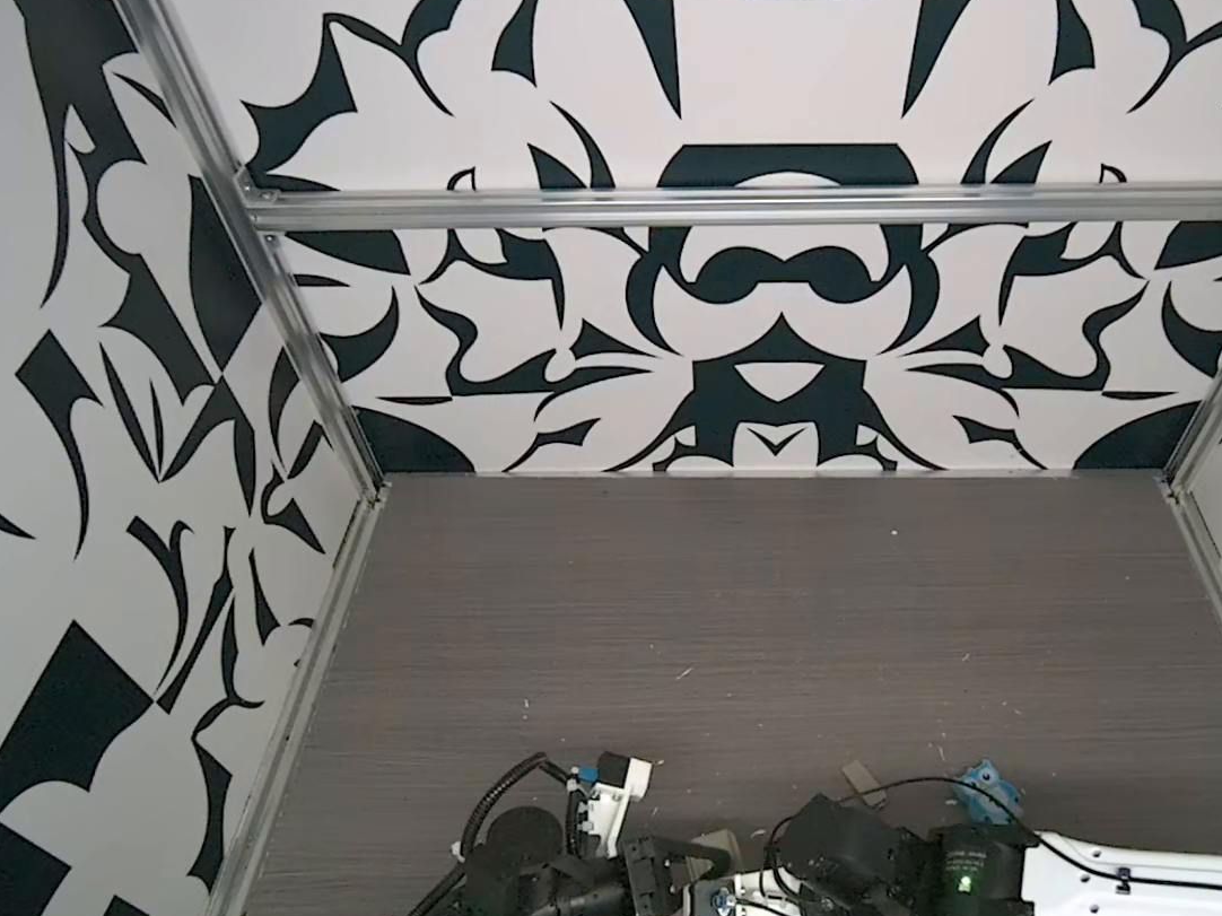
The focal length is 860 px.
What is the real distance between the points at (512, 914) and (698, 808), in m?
0.315
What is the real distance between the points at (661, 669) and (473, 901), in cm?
42.4
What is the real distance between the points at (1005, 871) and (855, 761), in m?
0.409
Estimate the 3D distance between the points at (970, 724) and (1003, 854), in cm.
44.9
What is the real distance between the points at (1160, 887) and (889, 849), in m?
0.163
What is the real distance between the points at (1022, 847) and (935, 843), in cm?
7.0
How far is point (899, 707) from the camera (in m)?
1.003
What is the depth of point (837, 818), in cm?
56.3
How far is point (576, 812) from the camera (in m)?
0.722
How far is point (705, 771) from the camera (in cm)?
94.9
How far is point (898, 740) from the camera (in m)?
0.971
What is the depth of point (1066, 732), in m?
0.976
